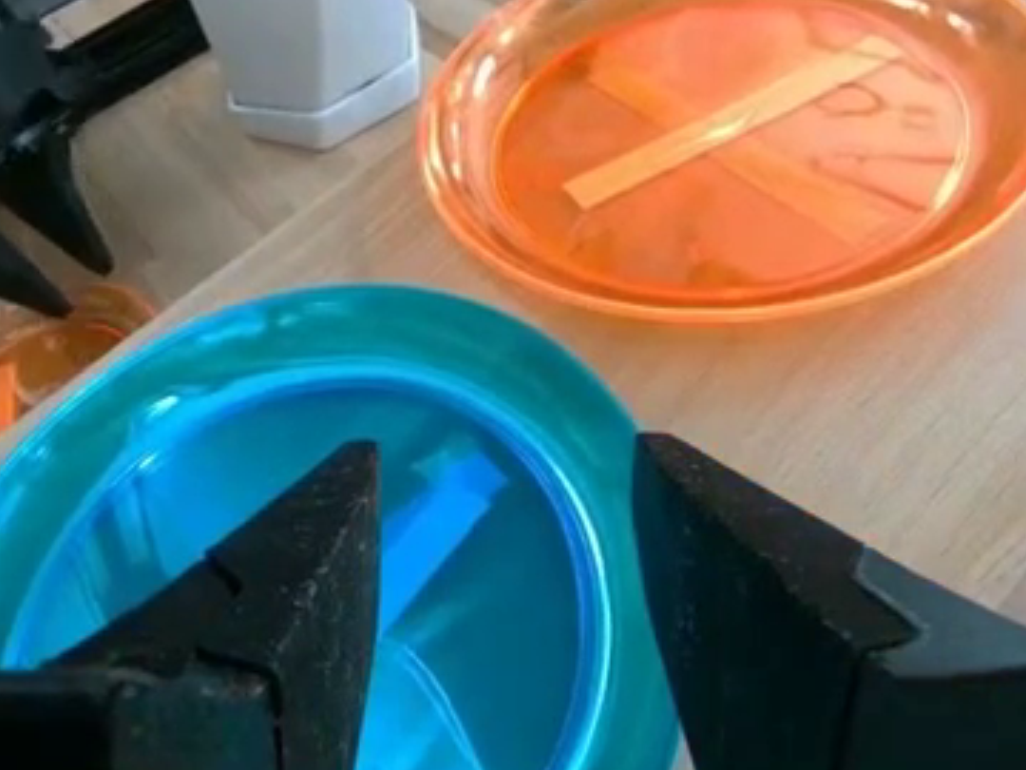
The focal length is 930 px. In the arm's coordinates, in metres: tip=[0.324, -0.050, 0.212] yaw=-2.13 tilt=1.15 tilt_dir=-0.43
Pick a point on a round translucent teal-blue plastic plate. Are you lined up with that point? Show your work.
Round translucent teal-blue plastic plate: pixel (522, 720)
Going straight down, the gripper lands at: (588, 661)
Gap right in the image ≈ -0.013 m
Gap up in the image ≈ -0.004 m
Image right, in the arm's axes = (cos(yaw), sin(yaw)) = (cos(-2.13), sin(-2.13)) = (-0.531, -0.848)
Image up, in the arm's axes = (-sin(yaw), cos(yaw)) = (0.848, -0.531)
Move = gap right * image right + gap up * image up = -0.013 * (-0.531, -0.848) + (-0.004) * (0.848, -0.531) = (0.004, 0.013) m
Target = tip + move = (0.324, -0.050) + (0.004, 0.013) = (0.328, -0.037) m
Distance to move = sqrt(0.004^2 + 0.013^2) = 0.014 m
Lined up (within 0.02 m)? 0.014 < 0.02, so yes
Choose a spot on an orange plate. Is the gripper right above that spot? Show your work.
Orange plate: pixel (742, 121)
Going straight down, the gripper lands at: (588, 661)
Gap right in the image ≈ 0.055 m
Gap up in the image ≈ 0.145 m
Image right, in the arm's axes = (cos(yaw), sin(yaw)) = (cos(-2.13), sin(-2.13)) = (-0.531, -0.848)
Image up, in the arm's axes = (-sin(yaw), cos(yaw)) = (0.848, -0.531)
Move = gap right * image right + gap up * image up = 0.055 * (-0.531, -0.848) + 0.145 * (0.848, -0.531) = (0.094, -0.124) m
Target = tip + move = (0.324, -0.050) + (0.094, -0.124) = (0.418, -0.174) m
Distance to move = sqrt(0.094^2 + (-0.124)^2) = 0.156 m
Lined up (within 0.02 m)? 0.156 >= 0.02, so no
